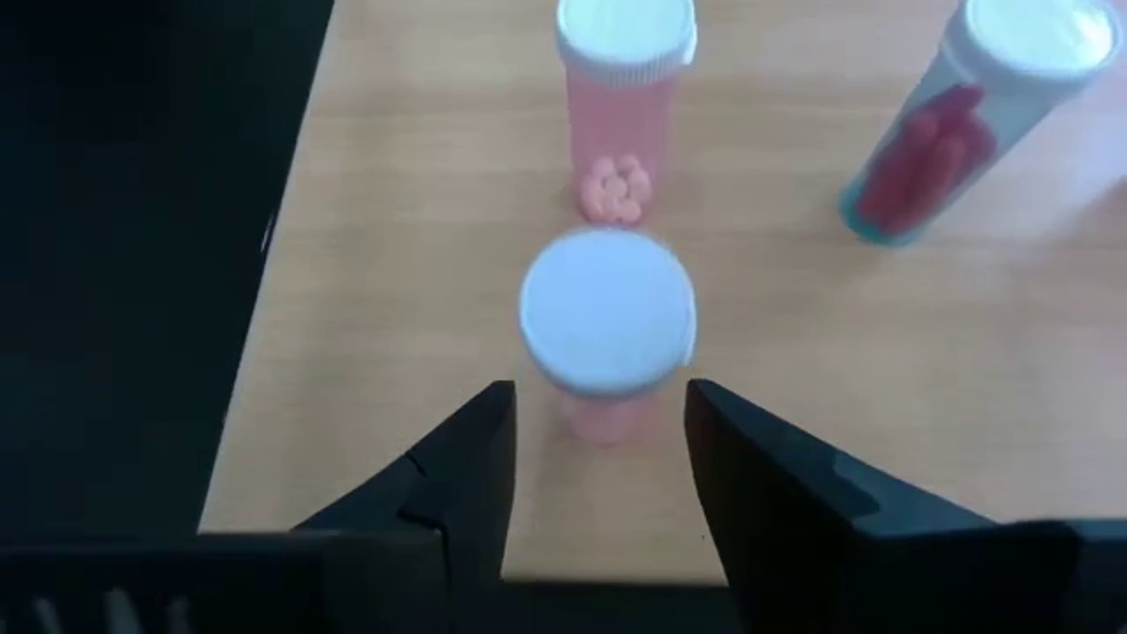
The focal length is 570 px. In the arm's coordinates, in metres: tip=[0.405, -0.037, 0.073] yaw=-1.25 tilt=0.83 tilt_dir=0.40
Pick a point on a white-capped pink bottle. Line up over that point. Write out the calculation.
White-capped pink bottle: at (606, 353)
Where the gripper would land: (614, 411)
Error right in the picture ~ -0.001 m
Error up in the picture ~ -0.001 m
Picture right, in the arm's axes = (cos(yaw), sin(yaw)) = (cos(-1.25), sin(-1.25)) = (0.315, -0.949)
Picture up, in the arm's axes = (-sin(yaw), cos(yaw)) = (0.949, 0.315)
Move = error right * picture right + error up * picture up = -0.001 * (0.315, -0.949) + (-0.001) * (0.949, 0.315) = (-0.001, 0.001) m
Target = tip + move = (0.405, -0.037) + (-0.001, 0.001) = (0.404, -0.036) m
Distance to move = sqrt((-0.001)**2 + 0.001**2) = 0.001 m
Lined up before moving (within 0.02 m)? 0.001 < 0.02, so yes
